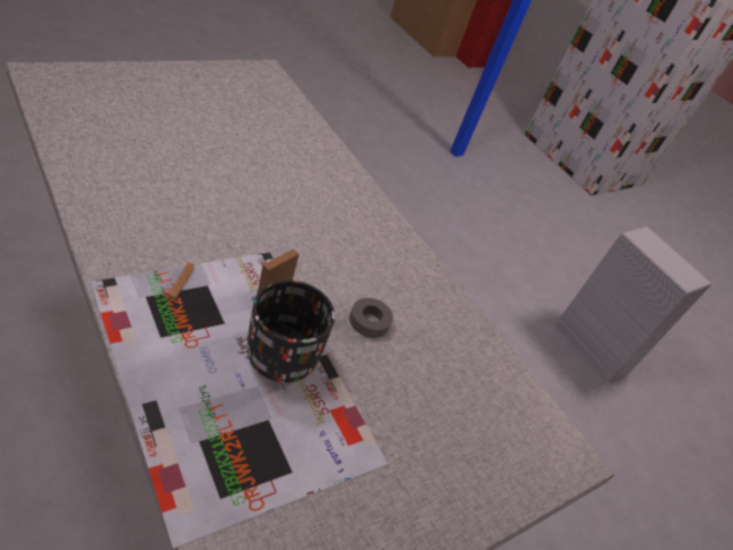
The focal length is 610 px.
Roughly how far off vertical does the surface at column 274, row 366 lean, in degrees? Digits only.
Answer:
3
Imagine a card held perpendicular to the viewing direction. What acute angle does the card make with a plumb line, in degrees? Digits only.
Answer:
42
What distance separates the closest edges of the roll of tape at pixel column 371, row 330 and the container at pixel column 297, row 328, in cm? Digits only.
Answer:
6.9
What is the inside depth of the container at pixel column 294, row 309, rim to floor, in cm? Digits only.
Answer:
8.7
